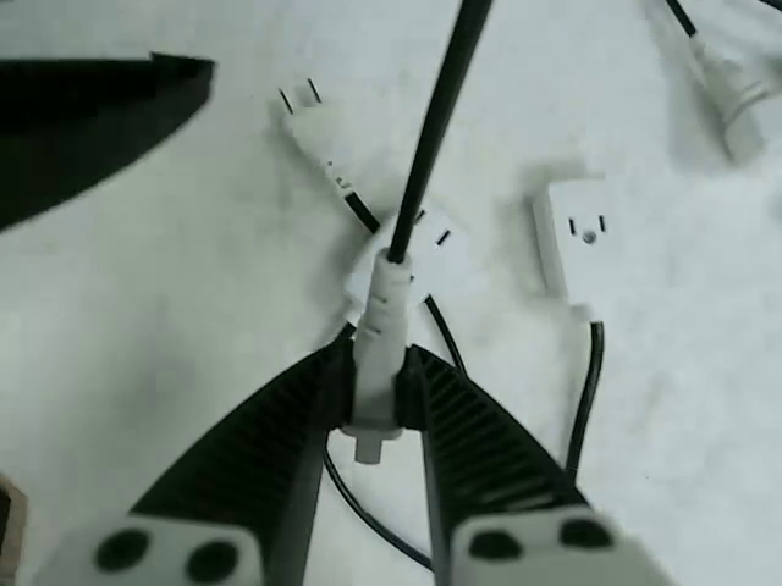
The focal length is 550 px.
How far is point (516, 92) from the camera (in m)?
0.25
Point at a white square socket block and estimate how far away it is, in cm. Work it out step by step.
Pixel: (577, 225)
Edges: (569, 181), (589, 306)
Size in pixels = sqrt((589 - 569)^2 + (306 - 181)^2) = 127 px
Physical size ≈ 4.9 cm
Distance = focal length * physical size / size in pixels = 550 * 4.9 / 127 = 21.2 cm
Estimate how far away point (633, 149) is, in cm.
24.2
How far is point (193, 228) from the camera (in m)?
0.23
